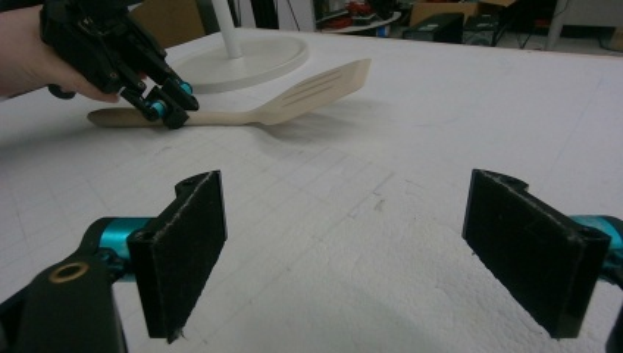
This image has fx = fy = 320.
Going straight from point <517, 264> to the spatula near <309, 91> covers 0.21 m.
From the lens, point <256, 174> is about 0.22 m away.
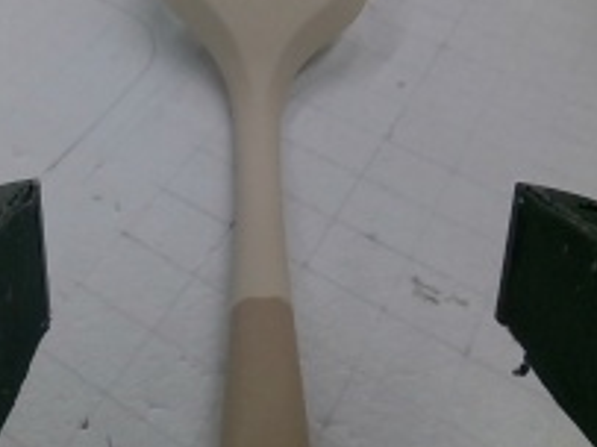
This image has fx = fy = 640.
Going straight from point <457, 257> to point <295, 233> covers 0.05 m.
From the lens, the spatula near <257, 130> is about 0.20 m away.
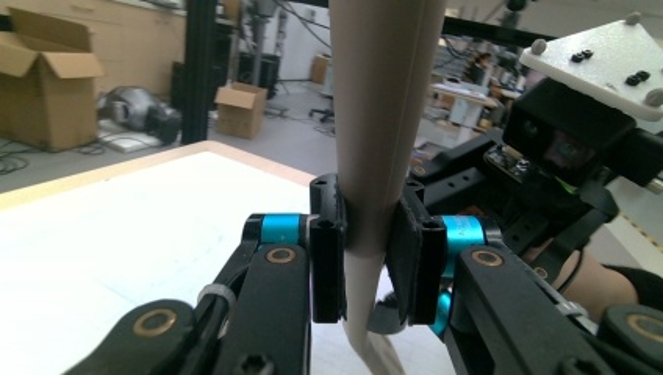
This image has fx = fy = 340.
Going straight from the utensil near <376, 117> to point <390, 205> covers 0.03 m.
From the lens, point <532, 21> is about 0.89 m away.
